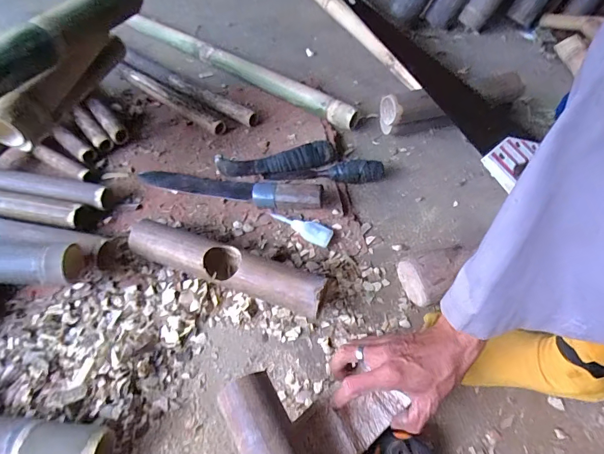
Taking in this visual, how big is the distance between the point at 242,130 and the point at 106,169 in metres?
0.246

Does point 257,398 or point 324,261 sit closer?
point 257,398

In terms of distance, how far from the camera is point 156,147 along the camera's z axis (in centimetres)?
68.9

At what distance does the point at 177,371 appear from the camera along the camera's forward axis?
0.455 meters

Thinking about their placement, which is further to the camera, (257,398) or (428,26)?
(428,26)

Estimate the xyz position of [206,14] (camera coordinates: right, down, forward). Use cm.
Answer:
(-26.3, -58.3, 104.2)

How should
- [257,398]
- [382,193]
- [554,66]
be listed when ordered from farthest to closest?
[554,66], [382,193], [257,398]

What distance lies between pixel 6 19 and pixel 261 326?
1468 millimetres

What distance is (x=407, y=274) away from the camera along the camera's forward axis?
50.1cm

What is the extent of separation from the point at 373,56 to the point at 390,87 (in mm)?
120

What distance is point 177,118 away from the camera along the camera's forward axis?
73.4cm

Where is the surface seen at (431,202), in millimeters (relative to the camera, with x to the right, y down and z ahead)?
(214, -40, 626)

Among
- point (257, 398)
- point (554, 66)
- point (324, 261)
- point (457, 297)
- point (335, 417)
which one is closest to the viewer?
point (457, 297)

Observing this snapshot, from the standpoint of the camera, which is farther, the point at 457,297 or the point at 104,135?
the point at 104,135

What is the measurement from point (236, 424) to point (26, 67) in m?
0.471

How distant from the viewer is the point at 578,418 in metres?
0.432

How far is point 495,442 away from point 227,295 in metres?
0.359

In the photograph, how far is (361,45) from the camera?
896mm

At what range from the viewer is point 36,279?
17.55 inches

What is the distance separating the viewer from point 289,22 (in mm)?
986

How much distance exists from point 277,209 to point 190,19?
728mm

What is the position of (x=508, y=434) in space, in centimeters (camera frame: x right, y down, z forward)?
(23.1, 23.2, 42.6)

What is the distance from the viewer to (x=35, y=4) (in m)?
1.249
